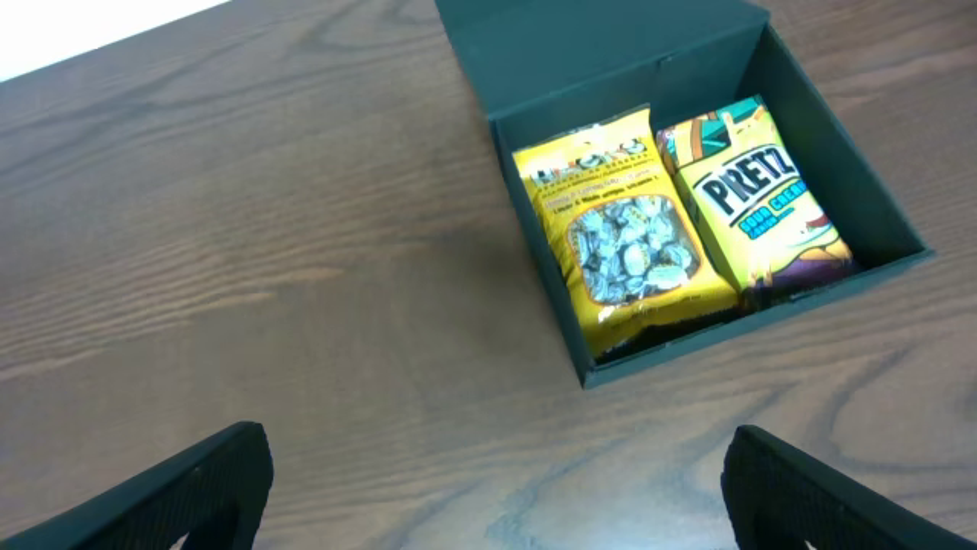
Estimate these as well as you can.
Q: What is the projected distance from the fingertips to the yellow packet at pixel (643, 280) along the approach direction, in cm? A rough figure will do. Don't use digits.
A: twenty-three centimetres
Q: What is the projected distance from the fingertips to the yellow pack at pixel (779, 249) along the approach direction, in cm? A rough figure will do. Don't use digits.
A: twenty-two centimetres
Q: Do I correct left or right to get aligned with the yellow pack at pixel (779, 249)?
A: right
Q: In this wrist-cam shot, is the yellow packet at pixel (643, 280) on the left or the right side of the fingers?
A: right
